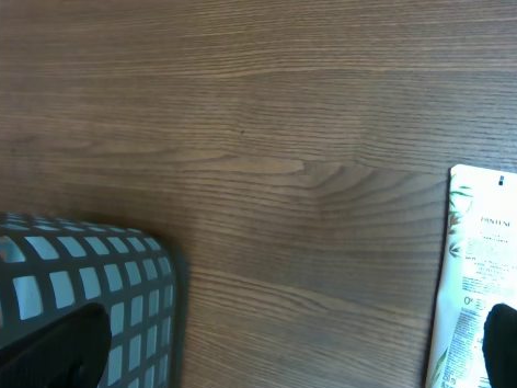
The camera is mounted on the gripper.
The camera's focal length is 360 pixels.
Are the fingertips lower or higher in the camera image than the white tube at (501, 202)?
In the camera image, the fingertips appear lower than the white tube at (501, 202).
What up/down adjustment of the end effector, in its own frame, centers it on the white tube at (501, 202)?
The gripper should go 53 millimetres down.
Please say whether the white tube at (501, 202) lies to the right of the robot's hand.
Yes
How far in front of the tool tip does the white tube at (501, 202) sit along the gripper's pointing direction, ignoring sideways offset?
179 millimetres in the pointing direction.
